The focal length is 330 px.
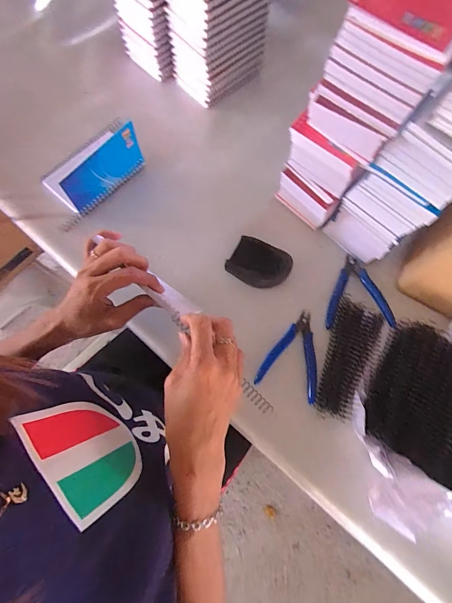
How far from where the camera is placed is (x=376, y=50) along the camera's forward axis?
238mm

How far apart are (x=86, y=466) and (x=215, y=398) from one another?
4.61 inches

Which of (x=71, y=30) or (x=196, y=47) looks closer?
(x=196, y=47)

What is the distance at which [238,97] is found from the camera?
54.5 cm

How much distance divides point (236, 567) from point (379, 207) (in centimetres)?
114.8

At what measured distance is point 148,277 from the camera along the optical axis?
350 millimetres

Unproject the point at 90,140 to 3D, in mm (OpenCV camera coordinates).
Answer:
(-210, -251, 517)

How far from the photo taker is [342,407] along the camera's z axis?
1.328 ft

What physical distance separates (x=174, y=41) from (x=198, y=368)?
497mm

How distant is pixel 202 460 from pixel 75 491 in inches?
3.97

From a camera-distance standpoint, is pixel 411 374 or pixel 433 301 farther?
pixel 433 301

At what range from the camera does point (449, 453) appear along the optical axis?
1.183 feet

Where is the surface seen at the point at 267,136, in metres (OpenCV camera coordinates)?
(0.067, -0.259, 0.513)

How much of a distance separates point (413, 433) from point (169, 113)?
0.584m

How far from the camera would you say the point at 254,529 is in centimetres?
105.4

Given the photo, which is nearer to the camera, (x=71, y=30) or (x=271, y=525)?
(x=71, y=30)

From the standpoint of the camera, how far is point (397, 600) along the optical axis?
3.267 feet

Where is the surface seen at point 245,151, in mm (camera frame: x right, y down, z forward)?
(32, -235, 512)

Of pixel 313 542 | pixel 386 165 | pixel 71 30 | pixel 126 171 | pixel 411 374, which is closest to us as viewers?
pixel 386 165

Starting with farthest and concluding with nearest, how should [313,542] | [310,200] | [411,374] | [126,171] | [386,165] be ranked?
[313,542] > [126,171] > [310,200] > [411,374] > [386,165]

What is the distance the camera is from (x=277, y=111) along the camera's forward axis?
52.2 centimetres

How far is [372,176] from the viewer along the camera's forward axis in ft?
1.140

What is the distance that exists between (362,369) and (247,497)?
89.1 cm
